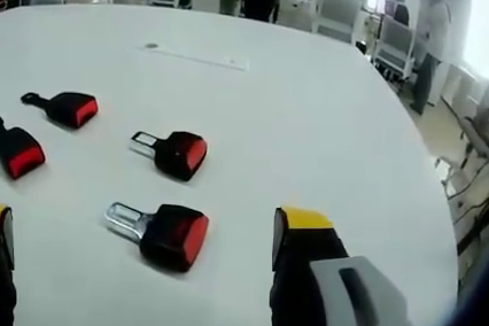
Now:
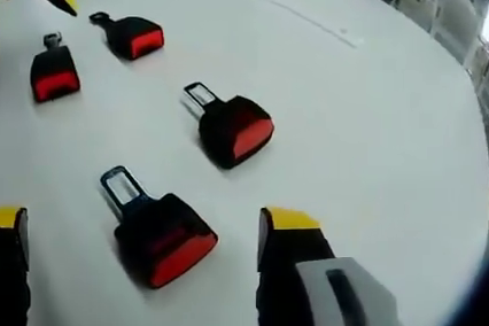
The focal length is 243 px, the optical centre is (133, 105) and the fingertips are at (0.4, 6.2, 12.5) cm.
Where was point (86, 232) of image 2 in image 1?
[112, 257]
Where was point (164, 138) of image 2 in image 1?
[132, 176]
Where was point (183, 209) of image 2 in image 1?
[179, 209]
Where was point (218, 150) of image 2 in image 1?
[176, 171]
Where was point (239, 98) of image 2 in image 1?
[175, 133]
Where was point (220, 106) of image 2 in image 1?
[164, 142]
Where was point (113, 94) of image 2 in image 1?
[74, 157]
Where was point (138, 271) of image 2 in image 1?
[168, 265]
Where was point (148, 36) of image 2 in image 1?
[87, 105]
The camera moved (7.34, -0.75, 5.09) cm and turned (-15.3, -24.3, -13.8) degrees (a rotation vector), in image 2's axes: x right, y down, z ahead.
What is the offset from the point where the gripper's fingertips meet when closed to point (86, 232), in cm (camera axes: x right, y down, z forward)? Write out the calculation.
Match in image 1: (112, 257)
Lens distortion: large, but it mostly cancels out here
Without the rotation = (112, 257) rotated by (15.3, 24.3, 13.8) degrees = (188, 184)
Parallax in x = 188 - 86 = 102 px
Pixels from centre = 188 - 133 = 55 px
Depth = (focal length × move right - pixels from centre × move ahead) / parallax = (243 × 7.34 - 55 × 5.09) / 102 = (1783.62 - 279.95) / 102 = 1503.67 / 102 = 14.7 cm
Right of the camera ≈ -3.2 cm
Down from the camera ≈ 8.7 cm
From the fingertips = (right, down, depth) - fingertips = (-3.2, 8.7, 14.7) - (0.4, 6.2, 12.5) = (-3.6, 2.5, 2.2) cm
Between the fingers? no
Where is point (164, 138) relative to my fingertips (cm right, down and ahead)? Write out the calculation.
Match in image 1: (132, 176)
Lens distortion: small
Without the rotation = (132, 176) rotated by (15.3, 24.3, 13.8) degrees = (228, 122)
Parallax in x = 228 - 164 = 64 px
Pixels from centre = 228 - 133 = 95 px
Depth = (focal length × move right - pixels from centre × move ahead) / parallax = (243 × 7.34 - 95 × 5.09) / 64 = (1783.62 - 483.55) / 64 = 1300.07 / 64 = 20.3 cm
Right of the camera = (x - centre x) × depth / focal length = (164 - 133) × 20.3 / 243 = 2.6 cm
Down from the camera = (y - centre y) × depth / focal length = (138 - 105) × 20.3 / 243 = 2.8 cm
From the fingertips = (right, down, depth) - fingertips = (2.6, 2.8, 20.3) - (0.4, 6.2, 12.5) = (2.2, -3.4, 7.8) cm
Between the fingers? no
